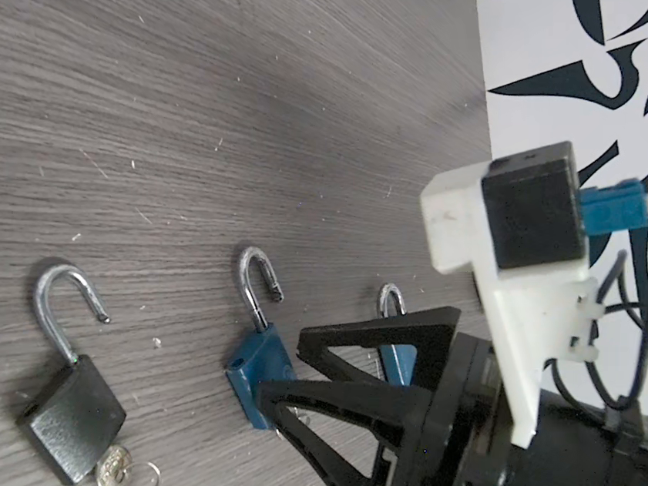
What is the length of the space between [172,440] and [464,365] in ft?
0.404

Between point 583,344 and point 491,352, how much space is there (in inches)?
1.56

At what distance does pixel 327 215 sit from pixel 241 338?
0.117m

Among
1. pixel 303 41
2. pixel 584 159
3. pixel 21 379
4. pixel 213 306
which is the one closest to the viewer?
pixel 21 379

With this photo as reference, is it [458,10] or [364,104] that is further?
[458,10]

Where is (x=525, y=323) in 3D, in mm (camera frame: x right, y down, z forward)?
(66, 27, 190)

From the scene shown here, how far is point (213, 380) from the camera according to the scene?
23.4 centimetres

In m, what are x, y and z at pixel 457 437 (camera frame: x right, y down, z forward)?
(0.049, 0.070, 0.202)

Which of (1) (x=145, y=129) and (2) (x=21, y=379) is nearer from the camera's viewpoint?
(2) (x=21, y=379)

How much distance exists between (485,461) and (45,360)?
0.153m

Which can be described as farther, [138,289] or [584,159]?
[584,159]

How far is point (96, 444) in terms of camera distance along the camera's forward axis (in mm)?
163

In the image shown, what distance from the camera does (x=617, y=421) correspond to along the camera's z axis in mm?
208

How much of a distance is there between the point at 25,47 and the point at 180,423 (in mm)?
152

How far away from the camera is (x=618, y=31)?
29.04 inches

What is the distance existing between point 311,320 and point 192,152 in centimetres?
12.2

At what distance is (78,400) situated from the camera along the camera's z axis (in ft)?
0.524

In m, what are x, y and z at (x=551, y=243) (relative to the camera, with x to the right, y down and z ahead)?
(0.068, 0.001, 0.179)

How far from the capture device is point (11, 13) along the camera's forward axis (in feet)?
0.569

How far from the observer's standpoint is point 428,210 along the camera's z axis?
19.2 cm

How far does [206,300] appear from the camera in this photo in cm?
23.8

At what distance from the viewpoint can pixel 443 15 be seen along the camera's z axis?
62.3cm

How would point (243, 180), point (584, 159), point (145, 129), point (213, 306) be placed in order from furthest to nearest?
point (584, 159) > point (243, 180) > point (213, 306) > point (145, 129)
